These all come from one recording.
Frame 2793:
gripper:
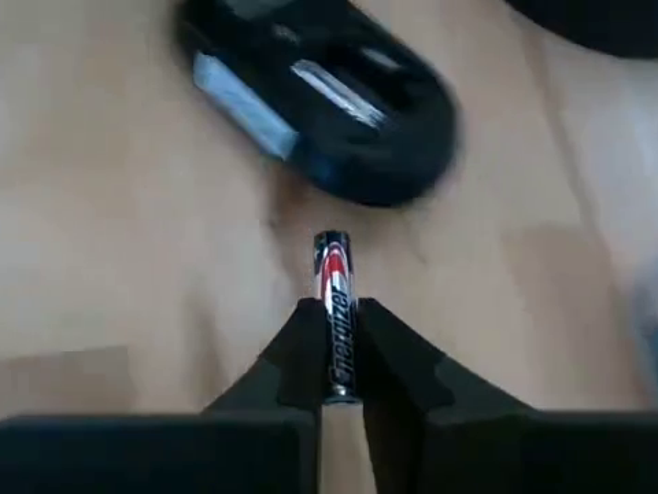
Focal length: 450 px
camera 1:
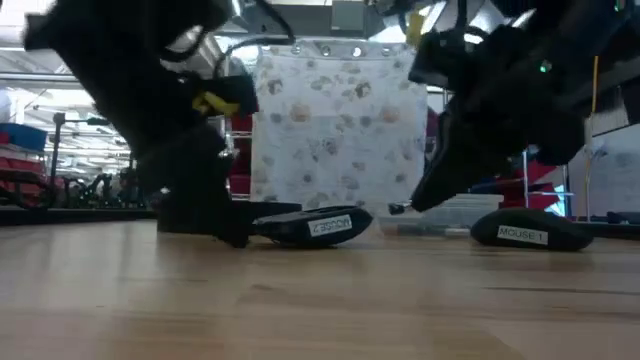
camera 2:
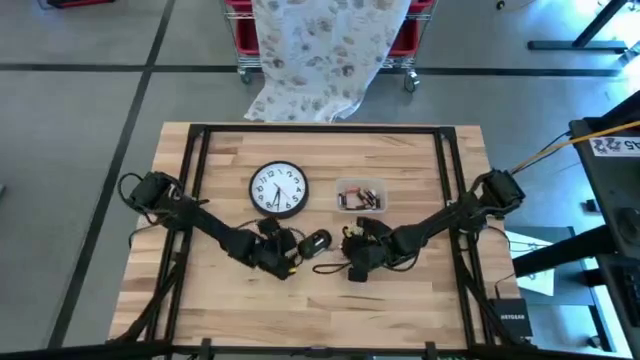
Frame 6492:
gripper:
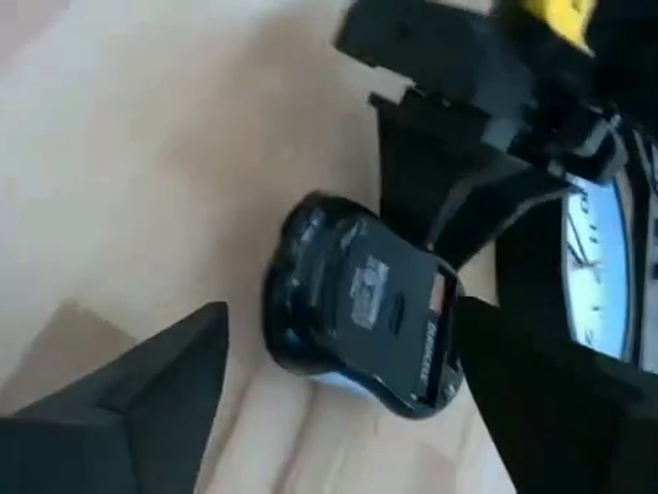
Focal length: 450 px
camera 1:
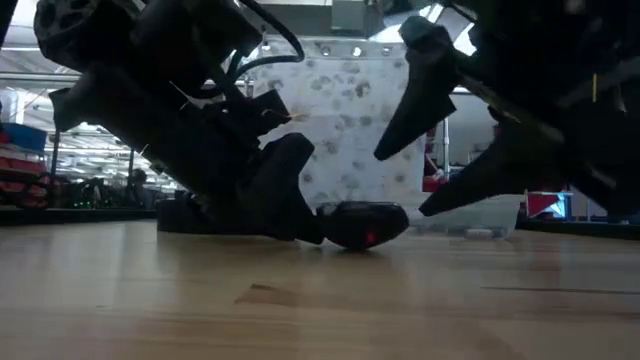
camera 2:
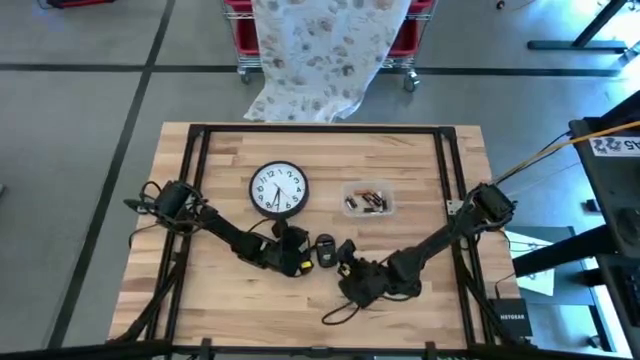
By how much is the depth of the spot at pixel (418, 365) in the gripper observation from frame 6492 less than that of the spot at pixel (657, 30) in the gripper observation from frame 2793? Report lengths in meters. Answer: 0.056 m.
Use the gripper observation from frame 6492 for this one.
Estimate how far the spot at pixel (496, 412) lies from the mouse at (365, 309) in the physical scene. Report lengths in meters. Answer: 0.061 m.
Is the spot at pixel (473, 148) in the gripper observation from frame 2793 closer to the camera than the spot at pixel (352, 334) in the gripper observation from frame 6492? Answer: No.
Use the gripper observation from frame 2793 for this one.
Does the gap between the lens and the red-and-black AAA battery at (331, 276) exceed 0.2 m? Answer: No.
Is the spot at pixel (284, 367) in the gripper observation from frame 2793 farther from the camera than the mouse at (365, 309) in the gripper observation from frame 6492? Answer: No.
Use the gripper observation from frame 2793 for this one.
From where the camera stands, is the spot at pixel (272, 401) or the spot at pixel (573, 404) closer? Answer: The spot at pixel (272, 401).
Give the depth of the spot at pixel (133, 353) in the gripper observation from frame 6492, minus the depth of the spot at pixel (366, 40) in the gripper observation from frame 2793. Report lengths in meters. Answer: -0.074 m.
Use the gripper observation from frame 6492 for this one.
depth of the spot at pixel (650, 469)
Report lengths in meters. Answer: 0.055 m.
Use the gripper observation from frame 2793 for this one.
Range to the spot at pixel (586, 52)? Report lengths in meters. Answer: 0.205 m.
